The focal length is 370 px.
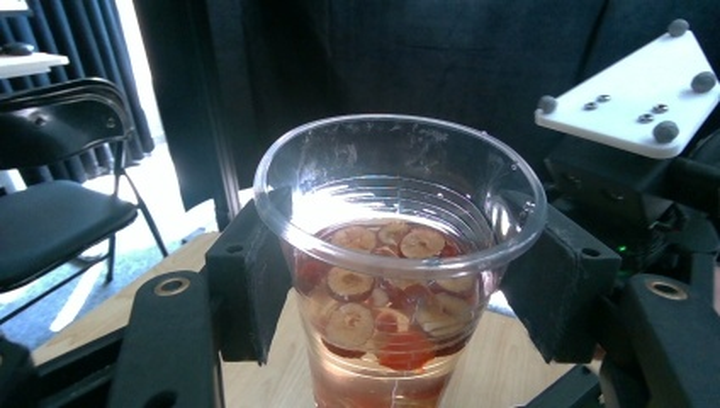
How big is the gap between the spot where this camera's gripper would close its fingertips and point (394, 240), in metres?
0.007

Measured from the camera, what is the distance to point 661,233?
152mm

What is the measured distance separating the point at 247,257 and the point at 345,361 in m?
0.038

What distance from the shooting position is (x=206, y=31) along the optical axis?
1.220 meters

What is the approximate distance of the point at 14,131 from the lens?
0.696 meters

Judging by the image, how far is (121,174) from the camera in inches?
40.26

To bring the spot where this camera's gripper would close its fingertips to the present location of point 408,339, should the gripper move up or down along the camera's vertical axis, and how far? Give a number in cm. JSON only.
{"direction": "down", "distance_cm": 2.2}

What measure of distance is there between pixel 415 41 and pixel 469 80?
196mm

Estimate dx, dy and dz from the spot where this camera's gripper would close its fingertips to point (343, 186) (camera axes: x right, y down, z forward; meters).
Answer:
(-0.015, -0.014, 0.019)

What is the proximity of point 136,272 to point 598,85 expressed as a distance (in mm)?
1562

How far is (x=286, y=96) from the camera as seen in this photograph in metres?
1.373

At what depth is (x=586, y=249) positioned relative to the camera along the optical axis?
74mm

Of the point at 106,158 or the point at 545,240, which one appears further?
the point at 106,158

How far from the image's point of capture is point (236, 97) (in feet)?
4.552

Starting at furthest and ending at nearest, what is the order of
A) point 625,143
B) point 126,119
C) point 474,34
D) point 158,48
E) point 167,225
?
point 167,225 > point 158,48 > point 474,34 > point 126,119 > point 625,143

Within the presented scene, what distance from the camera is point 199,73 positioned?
4.115 ft

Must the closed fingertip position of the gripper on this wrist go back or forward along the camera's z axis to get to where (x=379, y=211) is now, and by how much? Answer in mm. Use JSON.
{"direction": "forward", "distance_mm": 26}

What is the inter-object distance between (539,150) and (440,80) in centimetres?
34.9

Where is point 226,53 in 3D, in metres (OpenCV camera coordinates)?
(-0.473, -0.535, 1.301)

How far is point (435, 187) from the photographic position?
0.430 feet

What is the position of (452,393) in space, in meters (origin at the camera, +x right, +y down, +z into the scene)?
(0.092, 0.188, 0.365)

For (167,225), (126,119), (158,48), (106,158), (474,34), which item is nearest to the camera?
(126,119)

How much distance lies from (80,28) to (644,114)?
2.345 meters

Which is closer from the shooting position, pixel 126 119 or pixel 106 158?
pixel 126 119

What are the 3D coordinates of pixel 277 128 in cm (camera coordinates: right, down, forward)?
(-32.7, -30.2, 146.4)

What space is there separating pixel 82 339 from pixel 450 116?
1.026 meters
